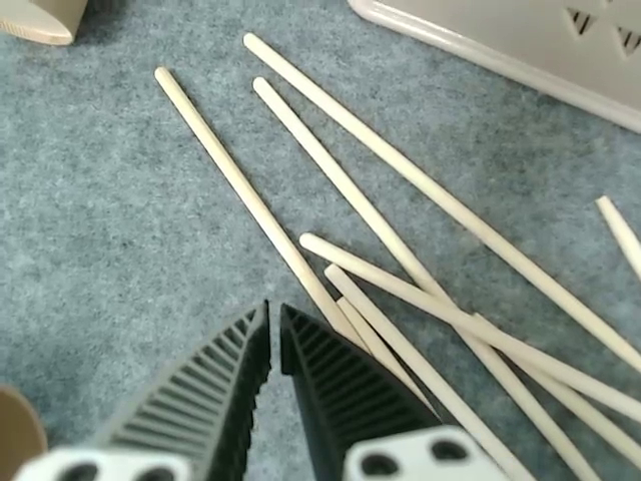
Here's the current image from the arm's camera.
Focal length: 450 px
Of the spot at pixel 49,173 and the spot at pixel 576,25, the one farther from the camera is the spot at pixel 49,173.
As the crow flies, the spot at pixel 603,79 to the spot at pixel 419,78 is 6 cm.
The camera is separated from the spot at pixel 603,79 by 16 cm.
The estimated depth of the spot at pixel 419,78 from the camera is 18 cm.
